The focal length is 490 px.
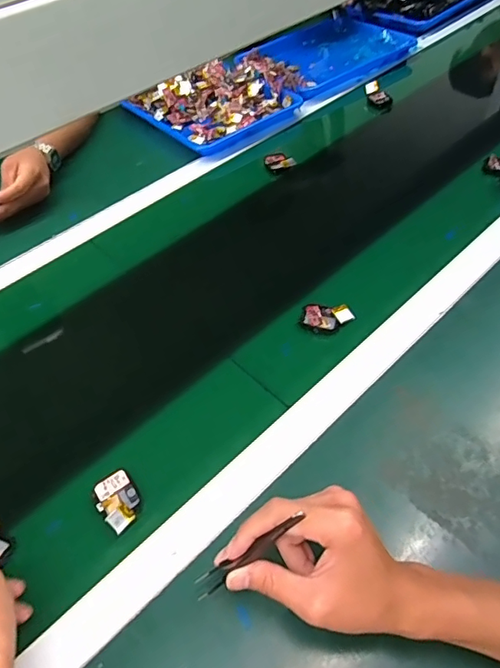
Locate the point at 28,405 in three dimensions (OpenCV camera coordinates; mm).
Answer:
(-389, 125, 840)

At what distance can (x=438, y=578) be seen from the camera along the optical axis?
36.8cm

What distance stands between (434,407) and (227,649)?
0.292m

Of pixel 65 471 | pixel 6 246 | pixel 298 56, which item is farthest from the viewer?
pixel 298 56

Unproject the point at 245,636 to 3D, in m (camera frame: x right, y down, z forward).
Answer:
(-0.005, 0.229, 0.378)

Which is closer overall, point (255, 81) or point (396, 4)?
point (255, 81)

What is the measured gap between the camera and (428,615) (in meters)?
0.343

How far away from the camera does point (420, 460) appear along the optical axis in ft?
1.566

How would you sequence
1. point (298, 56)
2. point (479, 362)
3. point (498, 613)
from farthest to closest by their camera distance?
point (298, 56) → point (479, 362) → point (498, 613)

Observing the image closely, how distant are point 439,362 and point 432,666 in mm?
282

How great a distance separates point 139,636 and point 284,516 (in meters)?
0.168

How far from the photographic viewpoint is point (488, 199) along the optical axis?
2.306 ft

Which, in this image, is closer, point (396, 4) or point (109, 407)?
point (109, 407)

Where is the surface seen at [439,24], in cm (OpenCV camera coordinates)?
(42.5, -70.2, 110.0)

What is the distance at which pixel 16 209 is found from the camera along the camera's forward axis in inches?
27.71

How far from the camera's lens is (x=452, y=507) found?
1.457 feet

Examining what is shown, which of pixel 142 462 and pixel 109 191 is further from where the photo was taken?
pixel 109 191

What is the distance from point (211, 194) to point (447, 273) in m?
0.395

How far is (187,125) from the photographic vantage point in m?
0.871

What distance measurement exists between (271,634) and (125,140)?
2.588 feet

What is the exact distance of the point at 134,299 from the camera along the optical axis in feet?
2.940

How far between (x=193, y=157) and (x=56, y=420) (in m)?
0.519

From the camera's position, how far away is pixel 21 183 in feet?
2.276
